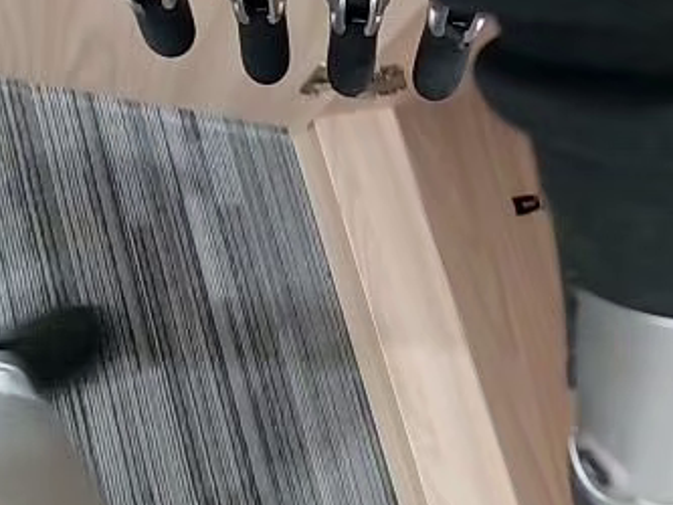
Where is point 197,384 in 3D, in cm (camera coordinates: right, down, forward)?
(-13.9, 13.1, 62.3)

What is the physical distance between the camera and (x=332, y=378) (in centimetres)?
68.7

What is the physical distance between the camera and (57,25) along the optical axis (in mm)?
466

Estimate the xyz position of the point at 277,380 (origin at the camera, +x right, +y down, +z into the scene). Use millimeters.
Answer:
(-62, 133, 661)

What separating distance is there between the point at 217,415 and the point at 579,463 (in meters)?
0.577

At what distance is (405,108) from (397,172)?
7.6 cm

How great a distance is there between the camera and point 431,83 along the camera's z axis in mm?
167

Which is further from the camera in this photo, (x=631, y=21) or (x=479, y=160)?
(x=479, y=160)

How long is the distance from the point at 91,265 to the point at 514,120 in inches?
23.30

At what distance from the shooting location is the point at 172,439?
1.982ft

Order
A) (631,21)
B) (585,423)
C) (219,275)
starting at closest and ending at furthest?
1. (631,21)
2. (585,423)
3. (219,275)

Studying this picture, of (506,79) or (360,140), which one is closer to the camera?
(506,79)

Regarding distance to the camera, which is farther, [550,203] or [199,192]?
[199,192]

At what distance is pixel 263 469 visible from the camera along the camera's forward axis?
25.07 inches

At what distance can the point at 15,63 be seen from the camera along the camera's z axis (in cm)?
51.9

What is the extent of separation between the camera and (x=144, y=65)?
52.9cm

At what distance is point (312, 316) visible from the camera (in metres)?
0.691

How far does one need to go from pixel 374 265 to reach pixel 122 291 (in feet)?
0.835

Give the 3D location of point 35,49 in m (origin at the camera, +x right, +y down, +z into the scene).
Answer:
(-0.245, -0.166, 0.499)

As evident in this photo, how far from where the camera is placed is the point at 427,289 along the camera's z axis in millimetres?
675

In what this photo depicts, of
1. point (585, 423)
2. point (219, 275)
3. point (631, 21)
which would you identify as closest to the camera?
point (631, 21)

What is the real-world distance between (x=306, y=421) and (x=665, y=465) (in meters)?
0.614

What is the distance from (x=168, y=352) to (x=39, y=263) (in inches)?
5.82
